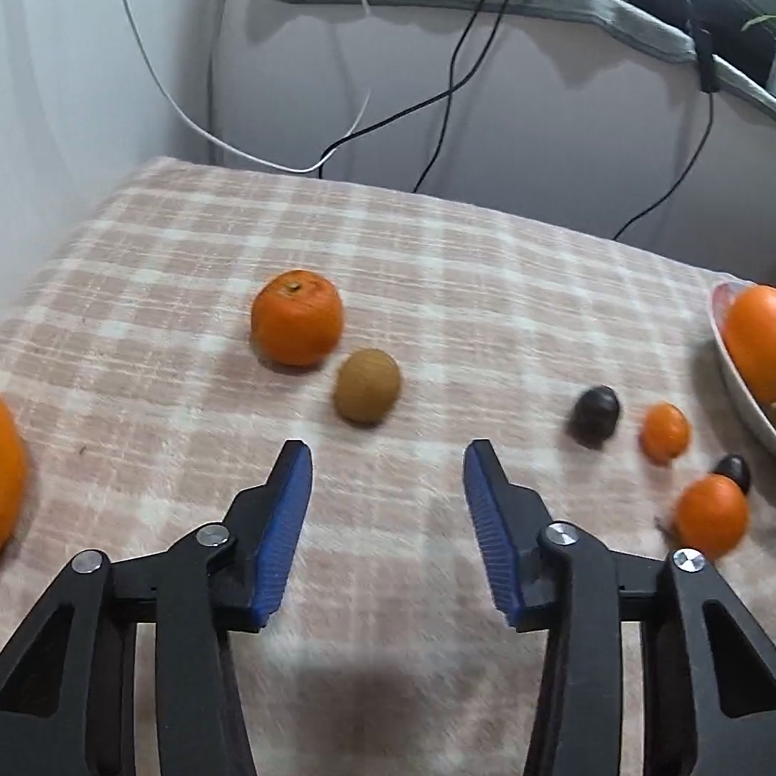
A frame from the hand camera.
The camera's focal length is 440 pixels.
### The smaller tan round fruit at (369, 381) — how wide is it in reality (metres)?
Maybe 0.023 m.

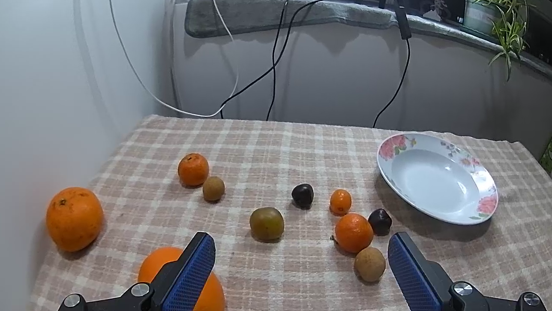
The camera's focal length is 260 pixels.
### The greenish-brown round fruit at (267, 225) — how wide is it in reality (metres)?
Maybe 0.032 m.

